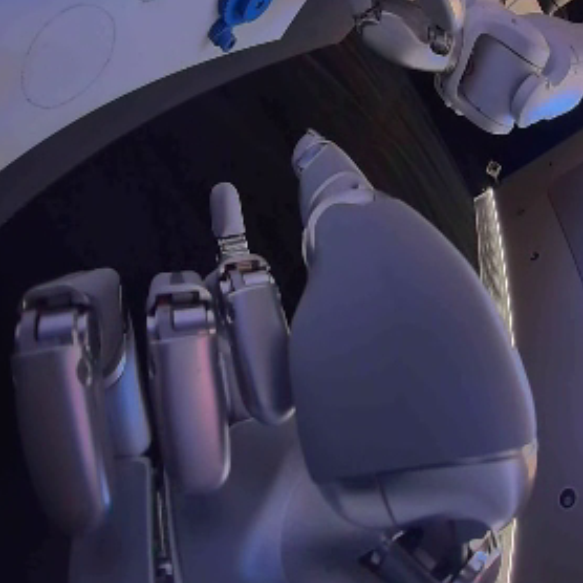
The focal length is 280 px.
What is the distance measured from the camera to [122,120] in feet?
0.765

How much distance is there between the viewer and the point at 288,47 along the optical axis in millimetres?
419

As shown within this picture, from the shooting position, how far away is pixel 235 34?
0.814 feet

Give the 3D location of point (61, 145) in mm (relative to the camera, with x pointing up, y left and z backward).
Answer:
(92, 198, -180)

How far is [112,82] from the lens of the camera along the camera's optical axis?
0.164 metres

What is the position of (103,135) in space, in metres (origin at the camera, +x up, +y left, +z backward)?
(0.116, 0.187, -0.223)

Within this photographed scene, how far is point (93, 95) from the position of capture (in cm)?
15.7

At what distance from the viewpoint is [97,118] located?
20.1 centimetres

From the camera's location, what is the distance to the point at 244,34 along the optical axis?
259 mm

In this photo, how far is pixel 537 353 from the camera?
121.4 centimetres

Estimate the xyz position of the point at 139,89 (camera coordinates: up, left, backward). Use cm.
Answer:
(15.2, 15.1, -22.1)

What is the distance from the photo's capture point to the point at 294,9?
29.3 cm
